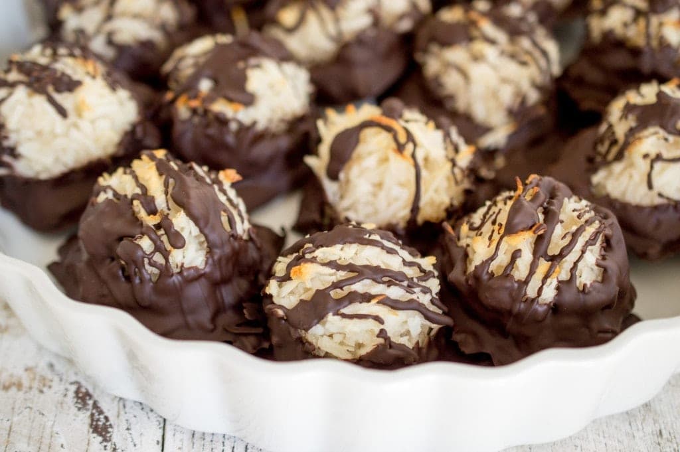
In this image, the depth of the coconut macaroon at pixel <172, 251> is roughly 226 millimeters.
From the viewpoint of this photo, the spot at pixel <196, 109> is 266 millimeters away.
The depth of the chocolate base of macaroon at pixel <191, 307> is 230 millimeters.
The estimated distance from the coconut macaroon at pixel <172, 251> to the chocolate base of macaroon at pixel <191, 307> is 13 millimeters.
The spot at pixel <356, 291> is at a depth of 216 millimeters.
A straight line from the spot at pixel <238, 332> to the spot at pixel <196, 109> would be 64 millimeters long.
The distance from the camera to the spot at pixel <611, 241> is 224 millimeters.
The spot at pixel <238, 332> has a depth from the camera of 231 millimeters.
